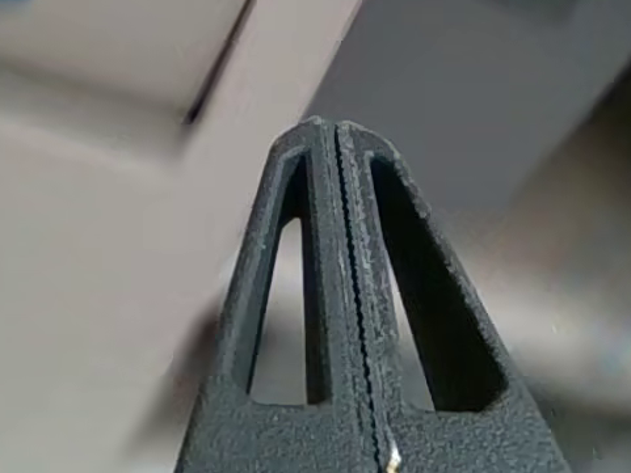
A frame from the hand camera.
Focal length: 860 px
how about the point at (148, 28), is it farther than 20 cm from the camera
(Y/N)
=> Y
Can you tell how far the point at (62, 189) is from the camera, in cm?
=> roughly 54.5 cm
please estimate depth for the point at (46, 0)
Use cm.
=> roughly 45.8 cm
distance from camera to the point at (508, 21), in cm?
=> roughly 60.9 cm
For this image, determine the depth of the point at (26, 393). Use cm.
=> roughly 71.0 cm
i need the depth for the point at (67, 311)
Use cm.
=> roughly 63.4 cm
